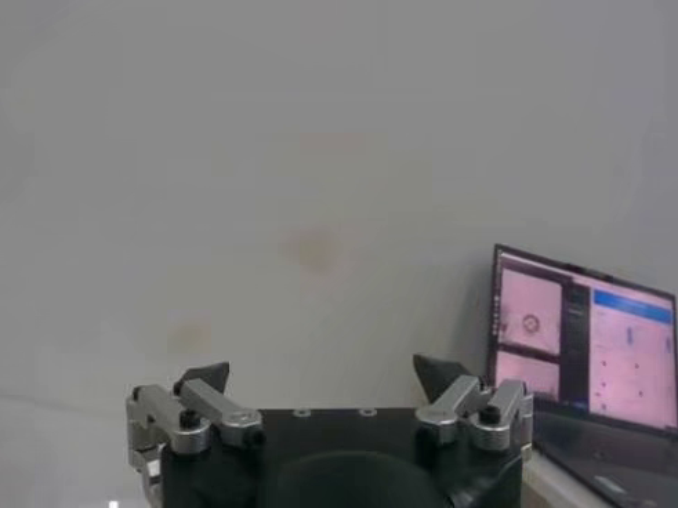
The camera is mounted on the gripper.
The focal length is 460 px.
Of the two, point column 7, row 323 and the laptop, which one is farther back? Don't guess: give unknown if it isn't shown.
laptop
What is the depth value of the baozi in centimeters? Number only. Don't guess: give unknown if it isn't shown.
unknown
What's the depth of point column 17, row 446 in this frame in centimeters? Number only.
50.5
